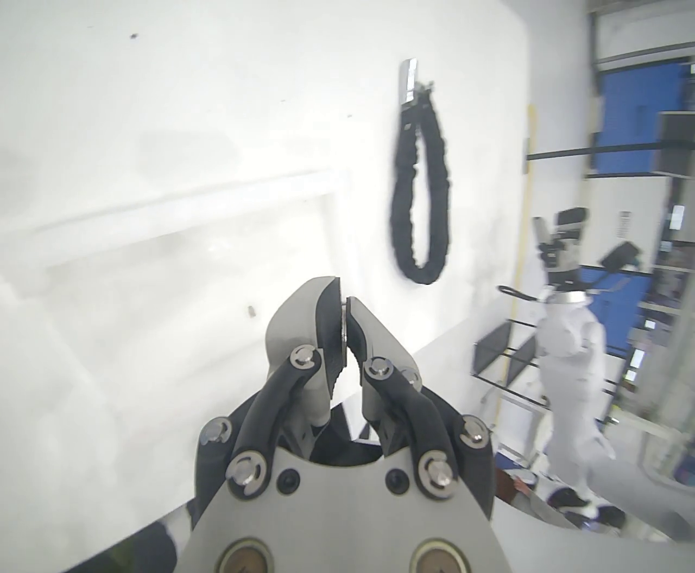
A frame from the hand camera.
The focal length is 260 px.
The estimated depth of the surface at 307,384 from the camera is 8.7 centimeters.
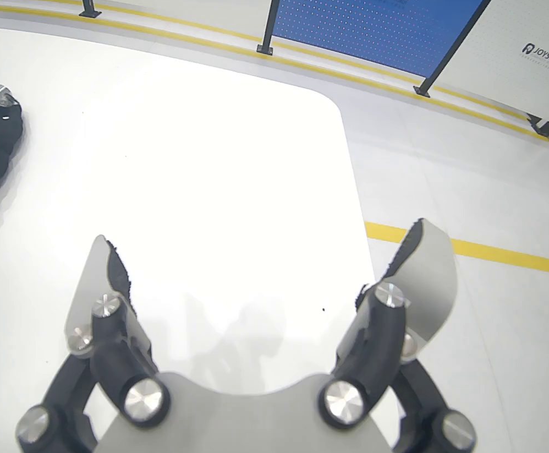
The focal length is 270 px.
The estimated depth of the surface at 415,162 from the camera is 172.6 centimeters.
